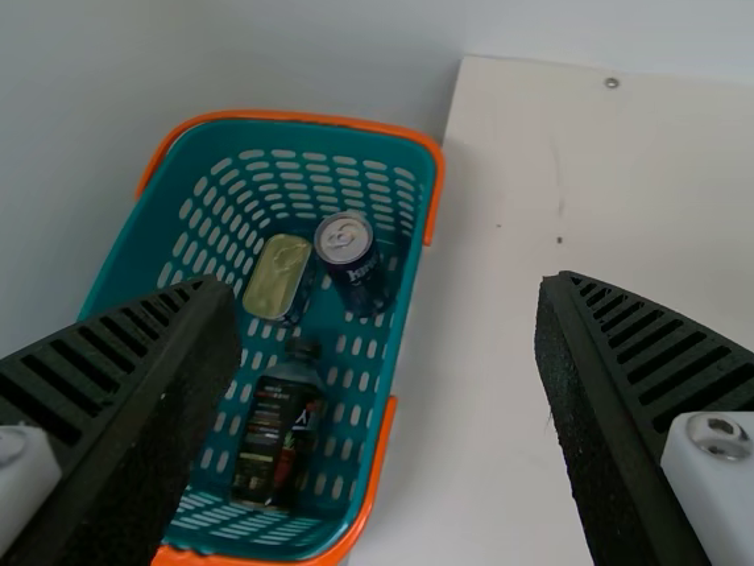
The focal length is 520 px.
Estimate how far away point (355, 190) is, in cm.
58.5
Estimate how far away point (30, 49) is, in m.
0.445
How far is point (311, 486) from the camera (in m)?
0.526
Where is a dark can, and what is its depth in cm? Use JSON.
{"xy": [344, 242], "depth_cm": 48.0}
